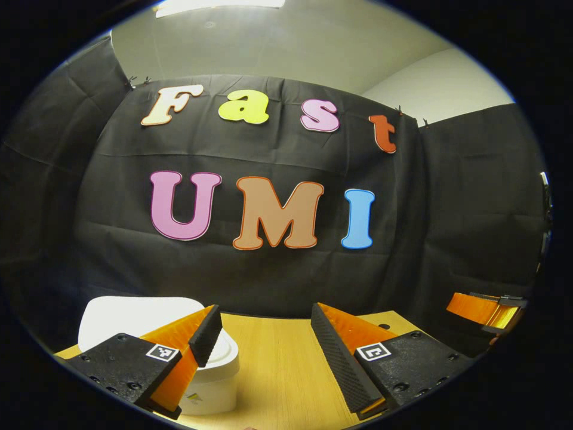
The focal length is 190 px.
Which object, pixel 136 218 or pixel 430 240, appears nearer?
pixel 136 218

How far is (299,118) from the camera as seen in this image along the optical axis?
73.3cm

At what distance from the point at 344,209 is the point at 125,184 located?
3.024 ft

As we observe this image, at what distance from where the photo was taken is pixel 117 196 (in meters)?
0.547

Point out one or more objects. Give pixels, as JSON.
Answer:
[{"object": "white garbage bin", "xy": [211, 382]}, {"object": "wooden desktop", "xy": [277, 382]}]

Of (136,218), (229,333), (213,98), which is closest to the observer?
(229,333)

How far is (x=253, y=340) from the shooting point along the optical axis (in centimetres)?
46.8

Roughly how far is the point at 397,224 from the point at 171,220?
0.963m

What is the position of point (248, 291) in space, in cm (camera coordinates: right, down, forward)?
(-14.4, 33.6, 66.8)

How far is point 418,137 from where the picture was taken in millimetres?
833

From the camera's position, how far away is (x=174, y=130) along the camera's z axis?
0.613 metres

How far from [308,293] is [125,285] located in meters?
0.814

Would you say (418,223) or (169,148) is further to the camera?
(418,223)

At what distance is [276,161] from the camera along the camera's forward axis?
0.694 m

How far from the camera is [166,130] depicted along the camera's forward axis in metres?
0.604

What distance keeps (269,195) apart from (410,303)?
0.900 metres

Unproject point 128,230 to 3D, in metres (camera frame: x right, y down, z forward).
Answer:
(-0.626, 0.071, 0.559)

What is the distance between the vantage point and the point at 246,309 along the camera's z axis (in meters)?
0.672
